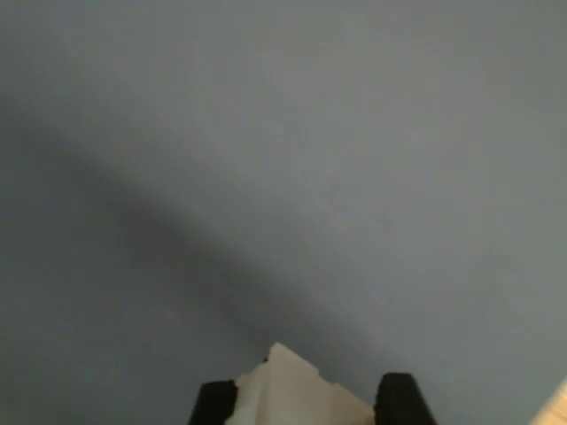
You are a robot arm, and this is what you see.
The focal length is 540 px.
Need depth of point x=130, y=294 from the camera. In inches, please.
9.2 inches
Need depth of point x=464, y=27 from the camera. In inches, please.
8.7 inches
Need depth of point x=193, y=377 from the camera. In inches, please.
9.5 inches
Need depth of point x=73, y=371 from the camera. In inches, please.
9.4 inches
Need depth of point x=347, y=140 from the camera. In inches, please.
8.9 inches
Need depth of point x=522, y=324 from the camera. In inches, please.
9.7 inches
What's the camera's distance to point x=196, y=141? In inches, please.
8.8 inches
